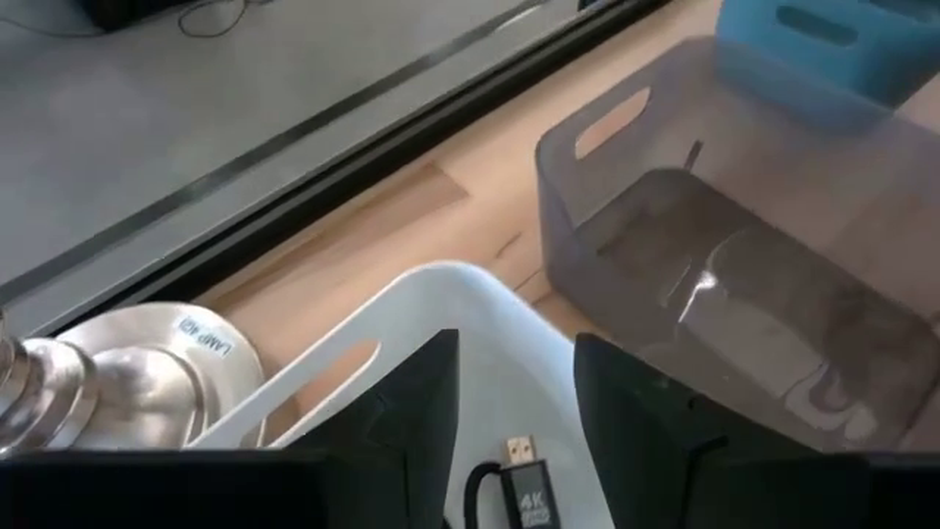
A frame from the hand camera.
[request] gap between jaw tips and the white bin at pixel <442, 307>, in centimeters?
[reply] 7.7
